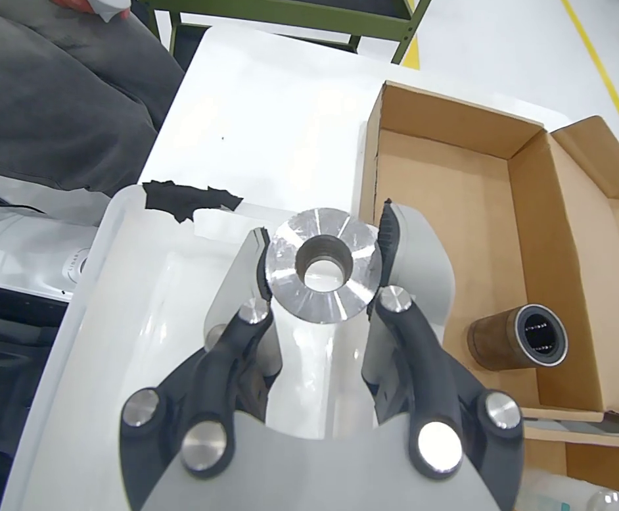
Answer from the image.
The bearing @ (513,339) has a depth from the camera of 24.7 centimeters.
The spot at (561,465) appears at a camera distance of 27.9 centimeters.
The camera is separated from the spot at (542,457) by 28.0 centimeters.
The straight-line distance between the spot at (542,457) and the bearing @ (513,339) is 13.9 centimeters.
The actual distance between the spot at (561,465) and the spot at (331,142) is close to 41.8 centimeters.
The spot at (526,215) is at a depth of 35.4 centimeters.
